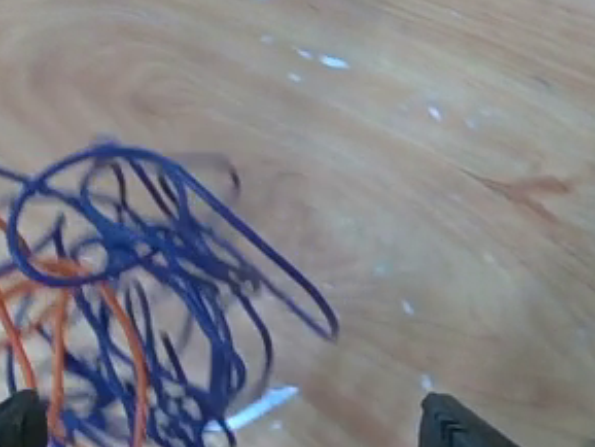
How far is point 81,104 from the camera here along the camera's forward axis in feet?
1.041

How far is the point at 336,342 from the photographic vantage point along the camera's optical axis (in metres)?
0.246

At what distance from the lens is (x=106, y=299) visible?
0.287 meters

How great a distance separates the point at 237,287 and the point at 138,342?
0.126ft

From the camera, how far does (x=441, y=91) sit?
251 mm

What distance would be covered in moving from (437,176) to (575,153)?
0.120 feet

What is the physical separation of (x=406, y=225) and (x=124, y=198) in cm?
10.2

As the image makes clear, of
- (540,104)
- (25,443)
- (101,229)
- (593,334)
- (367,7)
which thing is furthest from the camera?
(101,229)

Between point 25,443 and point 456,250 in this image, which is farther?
point 456,250

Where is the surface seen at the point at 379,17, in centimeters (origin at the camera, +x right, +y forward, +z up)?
(2.4, 26.8, 6.0)

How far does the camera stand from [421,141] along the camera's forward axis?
0.822 feet

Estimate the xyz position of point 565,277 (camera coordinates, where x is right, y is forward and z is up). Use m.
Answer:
(0.066, 0.222, -0.014)

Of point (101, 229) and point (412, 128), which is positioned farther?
point (101, 229)

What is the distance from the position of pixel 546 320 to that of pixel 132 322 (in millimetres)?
130

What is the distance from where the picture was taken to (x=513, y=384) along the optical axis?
0.726 feet

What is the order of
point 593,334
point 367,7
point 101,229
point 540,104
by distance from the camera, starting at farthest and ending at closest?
point 101,229 > point 367,7 > point 540,104 > point 593,334

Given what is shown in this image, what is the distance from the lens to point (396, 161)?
9.95 inches

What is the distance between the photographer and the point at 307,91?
27.3 cm

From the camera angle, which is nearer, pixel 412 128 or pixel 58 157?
pixel 412 128

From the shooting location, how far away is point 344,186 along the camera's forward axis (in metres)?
0.258

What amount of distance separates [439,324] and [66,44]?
18.0 cm

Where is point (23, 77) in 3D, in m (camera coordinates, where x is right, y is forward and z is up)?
(-0.103, 0.335, 0.054)

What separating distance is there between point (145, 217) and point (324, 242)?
0.222 ft
